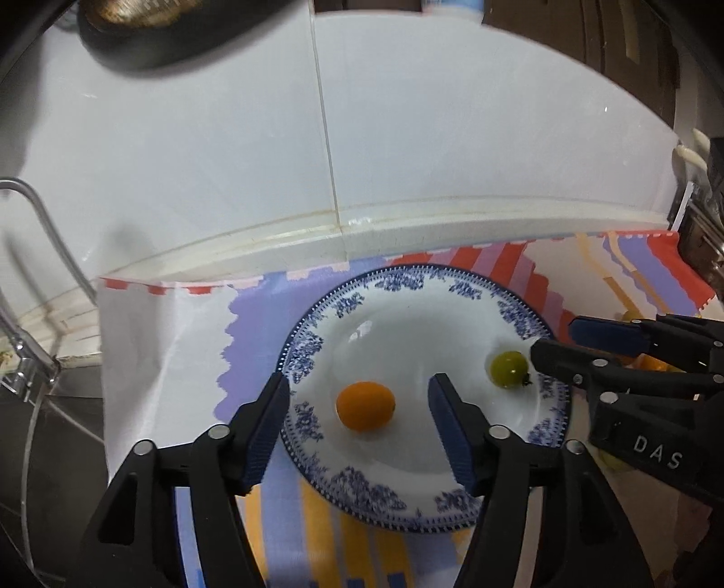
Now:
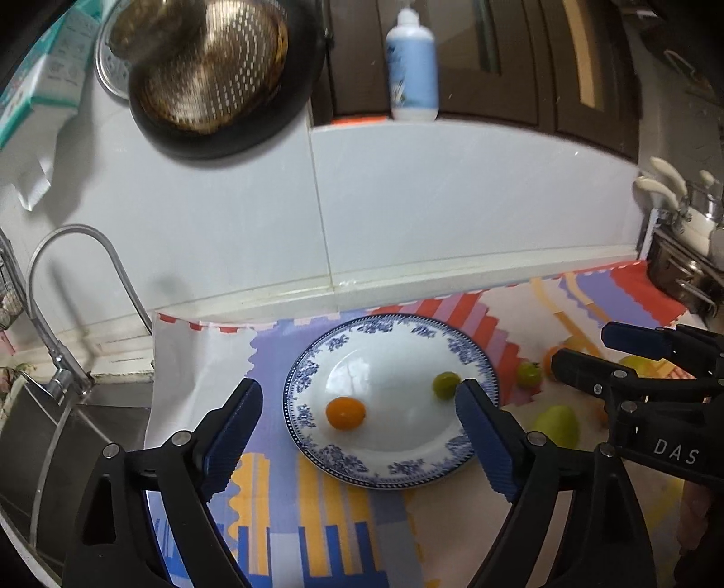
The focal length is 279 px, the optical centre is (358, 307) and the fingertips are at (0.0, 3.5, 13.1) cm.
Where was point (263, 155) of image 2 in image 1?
[247, 48]
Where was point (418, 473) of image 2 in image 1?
[476, 507]
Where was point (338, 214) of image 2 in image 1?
[349, 125]
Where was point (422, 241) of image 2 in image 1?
[460, 171]
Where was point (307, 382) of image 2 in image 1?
[308, 367]
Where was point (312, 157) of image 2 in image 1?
[315, 49]
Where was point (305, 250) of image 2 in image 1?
[302, 175]
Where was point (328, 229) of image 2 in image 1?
[334, 146]
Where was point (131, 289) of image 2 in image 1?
[65, 250]
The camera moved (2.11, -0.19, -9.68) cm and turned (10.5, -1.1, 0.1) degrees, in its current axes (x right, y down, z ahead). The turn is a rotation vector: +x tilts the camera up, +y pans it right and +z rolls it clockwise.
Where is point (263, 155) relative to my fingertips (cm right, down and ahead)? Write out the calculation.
Same point in image 1: (247, 48)
Lens distortion: too large to triangulate
Depth by eye ≈ 25.9 cm
Right of the camera ≈ -10.5 cm
Down from the camera ≈ -16.6 cm
Offset = (right, down, depth) − fingertips = (-10.5, -16.6, 25.9) − (0.0, 3.5, 13.1) = (-10.5, -20.1, 12.8) cm
Between the fingers? no
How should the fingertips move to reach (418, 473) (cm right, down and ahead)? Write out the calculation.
Same point in image 1: (476, 507)
Lens distortion: too large to triangulate
Depth by eye ≈ 19.0 cm
Right of the camera ≈ 4.8 cm
Down from the camera ≈ 13.2 cm
Offset = (right, down, depth) − fingertips = (4.8, 13.2, 19.0) − (0.0, 3.5, 13.1) = (4.8, 9.7, 5.9) cm
Between the fingers? no
